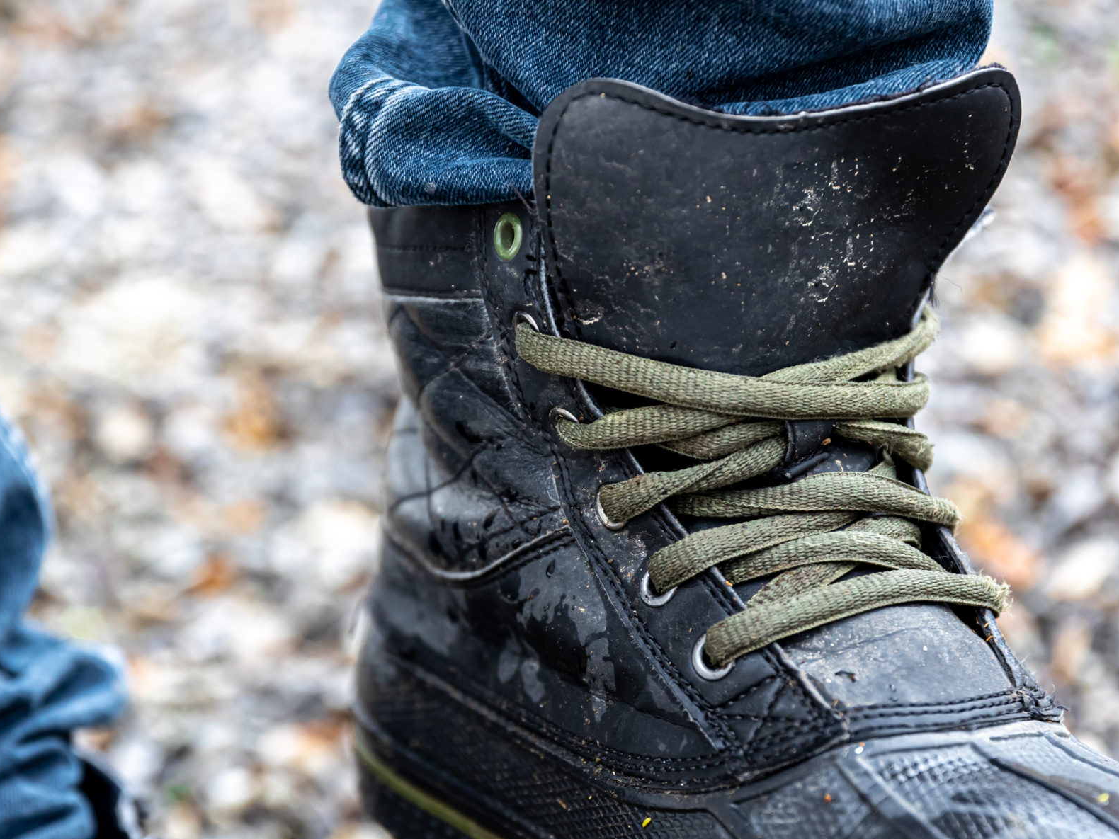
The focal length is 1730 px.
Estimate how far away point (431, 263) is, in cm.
43.0
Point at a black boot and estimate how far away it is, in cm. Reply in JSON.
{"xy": [778, 649], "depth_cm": 39.6}
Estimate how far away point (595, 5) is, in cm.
38.4
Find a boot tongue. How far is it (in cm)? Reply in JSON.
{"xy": [760, 216], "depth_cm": 38.6}
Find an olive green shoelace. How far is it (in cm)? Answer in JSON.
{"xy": [776, 515], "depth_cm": 40.7}
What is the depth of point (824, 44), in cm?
37.9
